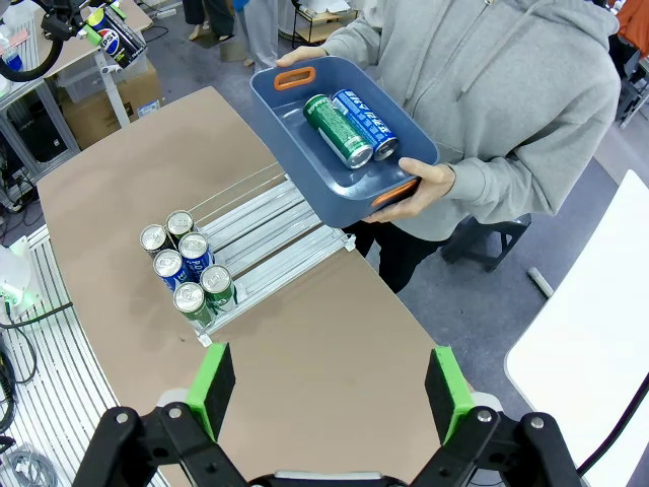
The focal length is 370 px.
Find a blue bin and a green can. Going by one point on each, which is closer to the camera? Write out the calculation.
Blue bin: at (346, 205), depth ≈ 48.8 cm
Green can: at (350, 146), depth ≈ 55.1 cm
Depths: 48.8 < 55.1
Answer: blue bin
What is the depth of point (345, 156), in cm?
56.0
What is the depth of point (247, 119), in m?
2.064
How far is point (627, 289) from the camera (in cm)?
84.0
